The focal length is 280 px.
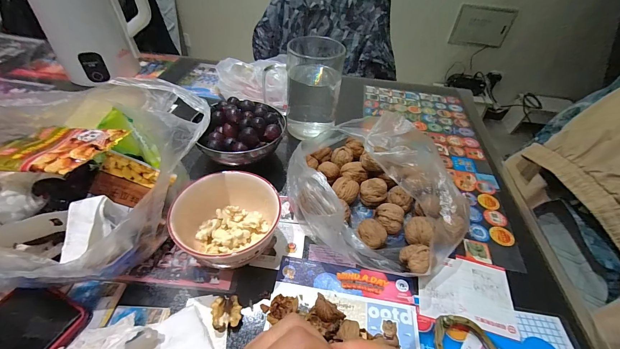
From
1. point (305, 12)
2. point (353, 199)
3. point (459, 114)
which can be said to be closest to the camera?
point (353, 199)

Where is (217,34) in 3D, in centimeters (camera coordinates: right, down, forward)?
(-62.8, -95.6, 189.2)

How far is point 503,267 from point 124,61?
752mm

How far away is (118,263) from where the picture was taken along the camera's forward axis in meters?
0.253

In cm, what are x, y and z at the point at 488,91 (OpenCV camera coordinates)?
(119.2, -55.3, 185.4)

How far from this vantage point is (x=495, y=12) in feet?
5.264

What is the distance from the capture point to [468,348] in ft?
0.902

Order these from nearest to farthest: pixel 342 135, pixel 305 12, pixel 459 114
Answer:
pixel 342 135 < pixel 459 114 < pixel 305 12

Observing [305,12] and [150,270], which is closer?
[150,270]

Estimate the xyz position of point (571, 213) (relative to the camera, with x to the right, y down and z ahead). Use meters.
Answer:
(0.516, 0.078, 0.548)

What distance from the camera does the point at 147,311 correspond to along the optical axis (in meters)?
0.279

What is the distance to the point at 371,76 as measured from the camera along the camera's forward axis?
1141mm

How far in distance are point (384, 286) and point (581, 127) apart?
0.575 m

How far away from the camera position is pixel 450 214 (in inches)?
13.47

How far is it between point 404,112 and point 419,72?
1.671 meters

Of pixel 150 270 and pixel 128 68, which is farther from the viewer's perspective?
pixel 128 68

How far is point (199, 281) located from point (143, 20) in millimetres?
558

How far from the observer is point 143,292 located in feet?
0.956

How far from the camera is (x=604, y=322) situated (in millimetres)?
456

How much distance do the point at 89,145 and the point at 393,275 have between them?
35.3cm

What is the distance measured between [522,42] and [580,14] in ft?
0.946

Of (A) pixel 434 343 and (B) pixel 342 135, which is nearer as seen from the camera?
(A) pixel 434 343

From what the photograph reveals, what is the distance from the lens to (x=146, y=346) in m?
0.249
